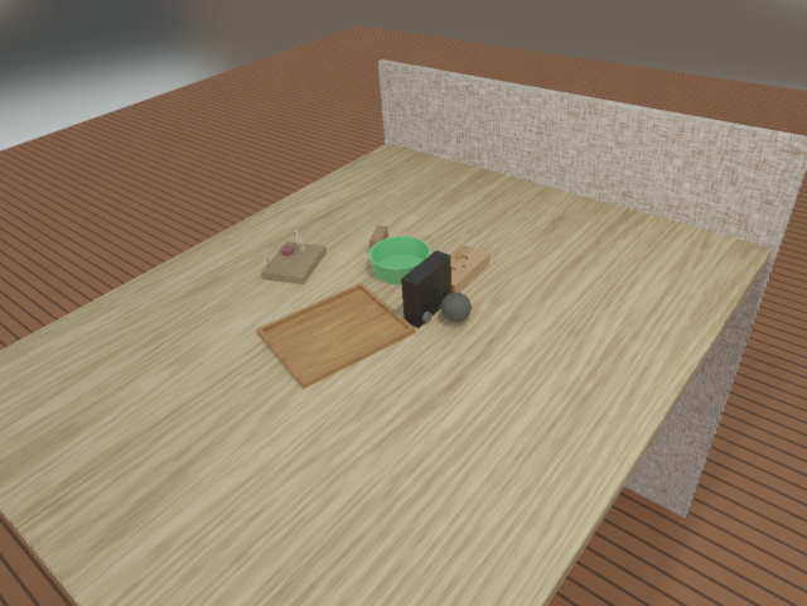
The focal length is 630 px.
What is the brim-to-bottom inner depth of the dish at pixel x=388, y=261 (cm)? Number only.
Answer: 4.0
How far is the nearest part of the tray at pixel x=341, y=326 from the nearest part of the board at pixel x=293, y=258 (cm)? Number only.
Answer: 8.6
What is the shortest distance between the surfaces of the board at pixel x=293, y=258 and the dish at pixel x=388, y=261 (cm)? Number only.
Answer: 12.2
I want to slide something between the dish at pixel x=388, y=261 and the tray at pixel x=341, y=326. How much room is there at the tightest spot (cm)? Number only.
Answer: 4.0
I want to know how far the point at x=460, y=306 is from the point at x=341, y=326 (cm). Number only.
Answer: 23.0
